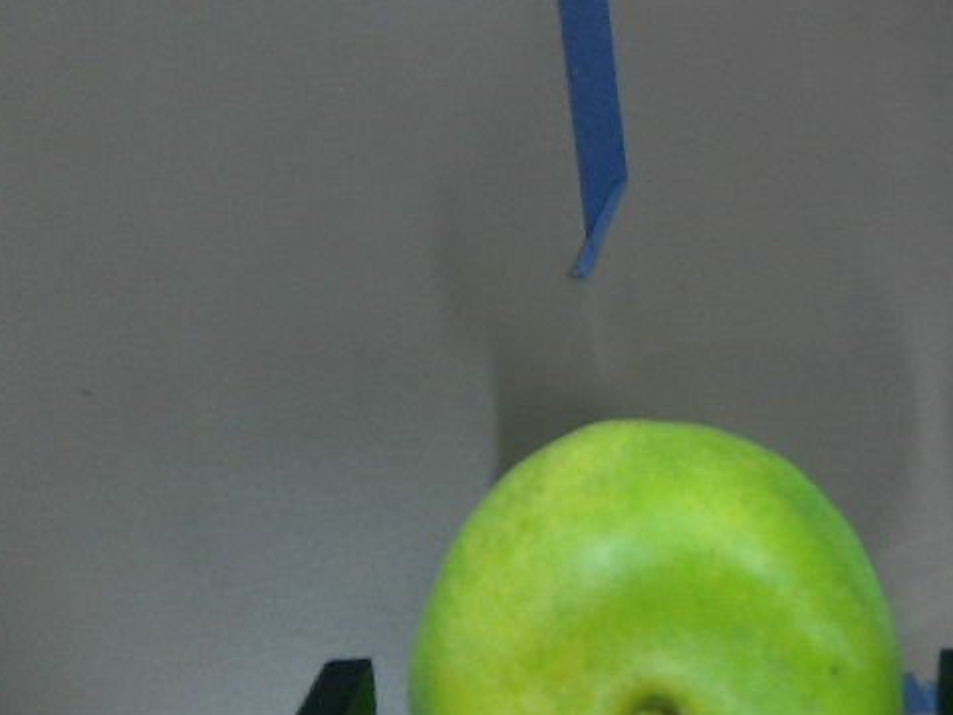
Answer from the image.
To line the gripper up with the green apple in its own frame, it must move 1.6 cm up.
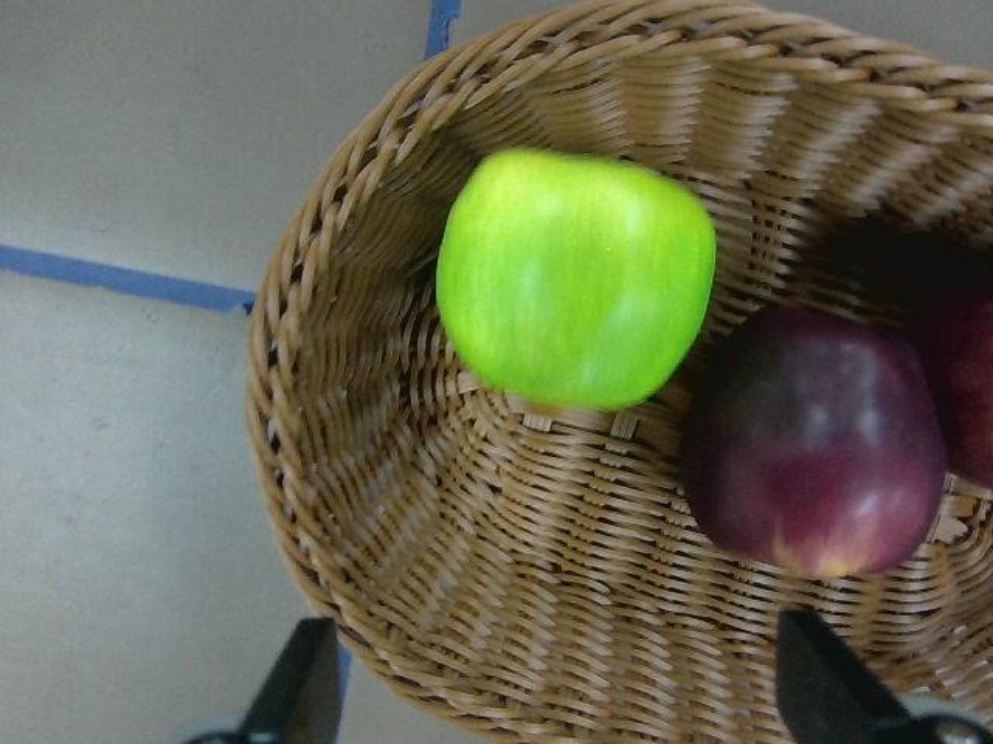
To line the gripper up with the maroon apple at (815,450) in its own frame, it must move 2.9 cm up.
